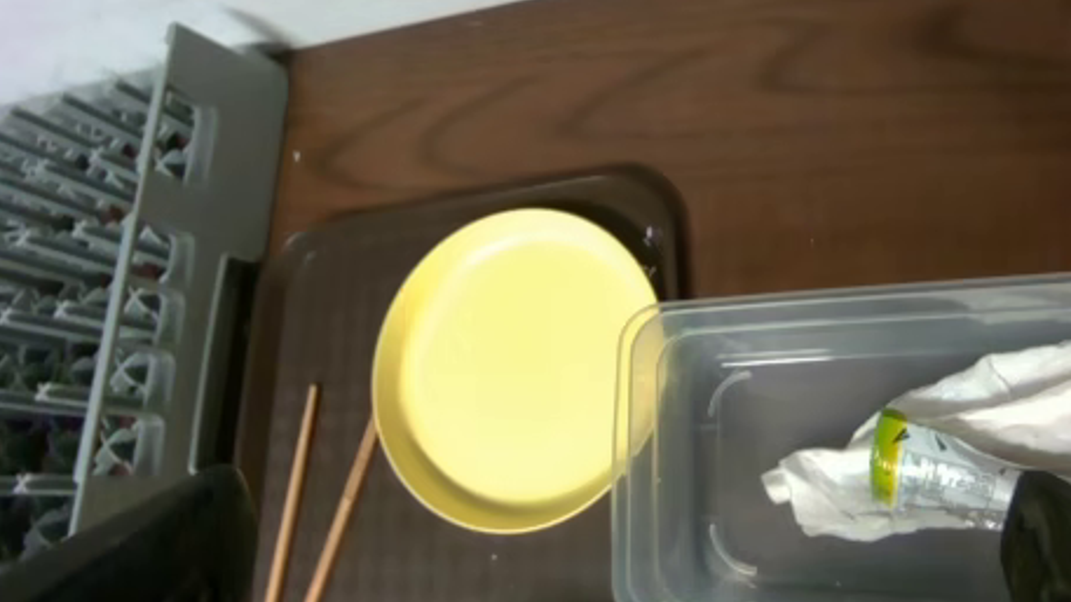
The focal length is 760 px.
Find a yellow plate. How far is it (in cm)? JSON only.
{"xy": [519, 303], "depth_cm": 46.4}
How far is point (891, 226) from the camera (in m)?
0.41
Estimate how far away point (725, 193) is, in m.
0.45
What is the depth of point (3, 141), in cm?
56.2
